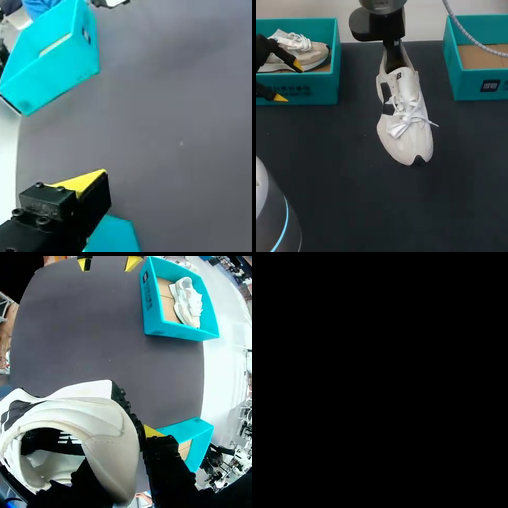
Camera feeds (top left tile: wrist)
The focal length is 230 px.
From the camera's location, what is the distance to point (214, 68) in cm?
43.9

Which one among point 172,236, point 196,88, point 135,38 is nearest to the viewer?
point 172,236

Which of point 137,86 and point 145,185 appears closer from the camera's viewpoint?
point 145,185

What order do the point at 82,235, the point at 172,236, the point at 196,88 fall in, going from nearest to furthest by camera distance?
the point at 82,235 → the point at 172,236 → the point at 196,88

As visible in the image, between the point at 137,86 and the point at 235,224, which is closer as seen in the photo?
the point at 235,224

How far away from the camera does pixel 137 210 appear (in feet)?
1.238

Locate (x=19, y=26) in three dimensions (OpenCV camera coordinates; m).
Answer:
(-1.500, -1.196, 2.569)

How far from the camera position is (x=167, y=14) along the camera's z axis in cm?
63.1

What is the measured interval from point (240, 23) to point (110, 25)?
0.464 m

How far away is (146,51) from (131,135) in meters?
0.246

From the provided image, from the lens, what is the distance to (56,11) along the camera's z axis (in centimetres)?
79.7

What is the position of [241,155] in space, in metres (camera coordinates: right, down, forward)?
(0.182, 0.053, 0.329)

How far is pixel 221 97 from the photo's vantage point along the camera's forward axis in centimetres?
39.9

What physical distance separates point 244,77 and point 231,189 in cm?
22.5

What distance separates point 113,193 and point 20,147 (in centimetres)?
37.7

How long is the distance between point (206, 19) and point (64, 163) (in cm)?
51.8

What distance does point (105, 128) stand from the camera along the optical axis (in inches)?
19.94

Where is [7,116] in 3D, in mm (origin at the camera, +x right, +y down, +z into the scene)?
(-812, -32, 1389)

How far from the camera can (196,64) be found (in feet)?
1.537

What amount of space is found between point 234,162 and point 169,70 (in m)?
0.267

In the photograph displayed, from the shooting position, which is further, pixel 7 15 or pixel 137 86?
pixel 7 15

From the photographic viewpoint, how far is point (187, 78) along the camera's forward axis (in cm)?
46.3

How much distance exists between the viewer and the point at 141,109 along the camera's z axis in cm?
48.2
